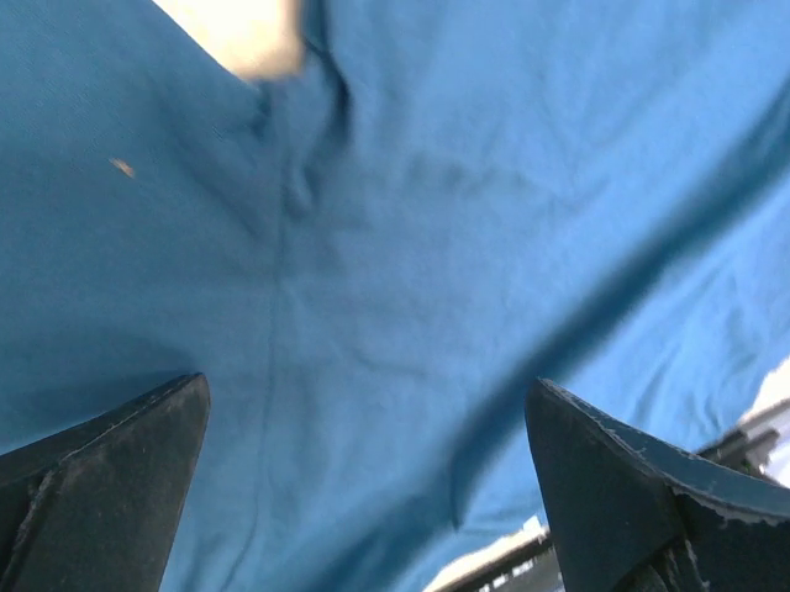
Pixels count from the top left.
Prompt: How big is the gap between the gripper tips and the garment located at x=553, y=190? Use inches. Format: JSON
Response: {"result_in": 4.3}

